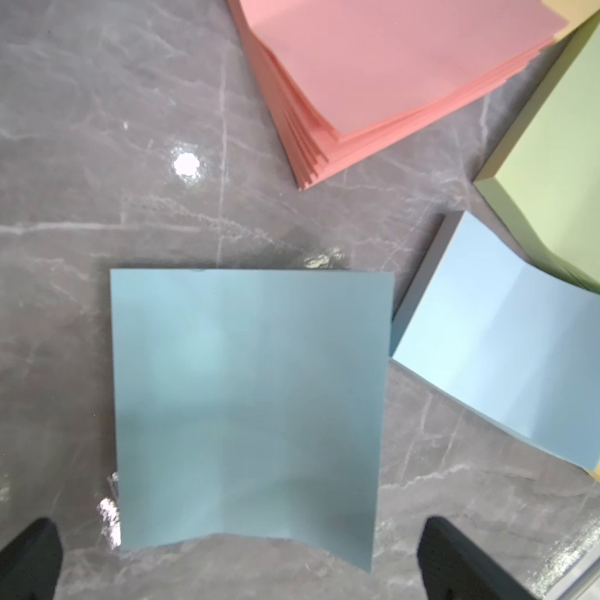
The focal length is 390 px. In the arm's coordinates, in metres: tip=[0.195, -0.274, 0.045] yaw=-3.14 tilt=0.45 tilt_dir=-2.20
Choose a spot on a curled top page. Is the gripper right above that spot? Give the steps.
Curled top page: pixel (375, 49)
Spot straight below the gripper: (220, 486)
Error right in the picture: about 0.039 m
Error up in the picture: about 0.116 m
Picture right, in the arm's axes = (cos(yaw), sin(yaw)) = (cos(-3.14), sin(-3.14)) = (-1.000, -0.002)
Picture up, in the arm's axes = (-sin(yaw), cos(yaw)) = (0.002, -1.000)
Move = error right * picture right + error up * picture up = 0.039 * (-1.000, -0.002) + 0.116 * (0.002, -1.000) = (-0.039, -0.116) m
Target = tip + move = (0.195, -0.274) + (-0.039, -0.116) = (0.156, -0.390) m
Distance to move = sqrt((-0.039)^2 + (-0.116)^2) = 0.122 m
Lined up (within 0.02 m)? 0.122 >= 0.02, so no
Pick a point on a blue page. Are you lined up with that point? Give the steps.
Blue page: pixel (252, 356)
Spot straight below the gripper: (220, 486)
Error right in the picture: about 0.008 m
Error up in the picture: about 0.038 m
Picture right, in the arm's axes = (cos(yaw), sin(yaw)) = (cos(-3.14), sin(-3.14)) = (-1.000, -0.002)
Picture up, in the arm's axes = (-sin(yaw), cos(yaw)) = (0.002, -1.000)
Move = error right * picture right + error up * picture up = 0.008 * (-1.000, -0.002) + 0.038 * (0.002, -1.000) = (-0.008, -0.038) m
Target = tip + move = (0.195, -0.274) + (-0.008, -0.038) = (0.187, -0.312) m
Distance to move = sqrt((-0.008)^2 + (-0.038)^2) = 0.039 m
Lined up (within 0.02 m)? 0.039 >= 0.02, so no
